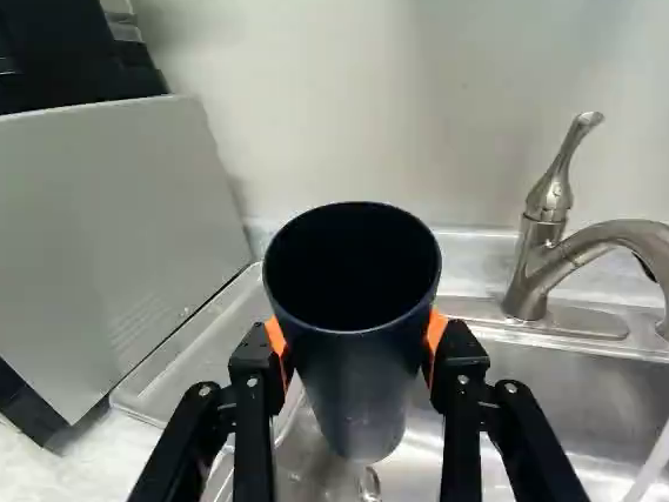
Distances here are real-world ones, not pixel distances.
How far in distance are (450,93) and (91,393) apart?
1.839 ft

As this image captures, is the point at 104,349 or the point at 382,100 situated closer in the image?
the point at 104,349

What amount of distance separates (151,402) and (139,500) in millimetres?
316

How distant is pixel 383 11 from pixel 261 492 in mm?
464

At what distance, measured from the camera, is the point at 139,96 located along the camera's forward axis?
1.220 ft

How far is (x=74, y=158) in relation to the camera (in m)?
0.282

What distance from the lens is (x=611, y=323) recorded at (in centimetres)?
32.4

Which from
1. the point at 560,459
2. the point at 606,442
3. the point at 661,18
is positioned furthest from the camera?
the point at 606,442

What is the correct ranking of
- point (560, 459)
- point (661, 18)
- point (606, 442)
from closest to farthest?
point (560, 459) < point (661, 18) < point (606, 442)

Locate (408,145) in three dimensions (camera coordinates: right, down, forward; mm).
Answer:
(111, -157, 415)

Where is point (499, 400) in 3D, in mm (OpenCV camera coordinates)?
(69, 63, 110)

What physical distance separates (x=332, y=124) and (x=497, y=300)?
36.4 centimetres

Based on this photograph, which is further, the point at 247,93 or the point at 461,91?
the point at 247,93

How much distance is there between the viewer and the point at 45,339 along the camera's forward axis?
27.9 cm

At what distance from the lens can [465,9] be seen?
320mm

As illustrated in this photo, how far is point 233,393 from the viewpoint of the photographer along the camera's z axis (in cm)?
12.2

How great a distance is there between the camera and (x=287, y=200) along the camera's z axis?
1.759 feet

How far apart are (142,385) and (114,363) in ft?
0.146

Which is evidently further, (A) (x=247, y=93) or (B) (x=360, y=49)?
(A) (x=247, y=93)

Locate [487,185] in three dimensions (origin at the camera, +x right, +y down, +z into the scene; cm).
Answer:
(22.7, -9.7, 40.1)

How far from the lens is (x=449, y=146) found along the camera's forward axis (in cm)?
39.5

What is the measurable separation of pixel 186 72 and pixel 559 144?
57.0 centimetres

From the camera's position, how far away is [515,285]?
341mm
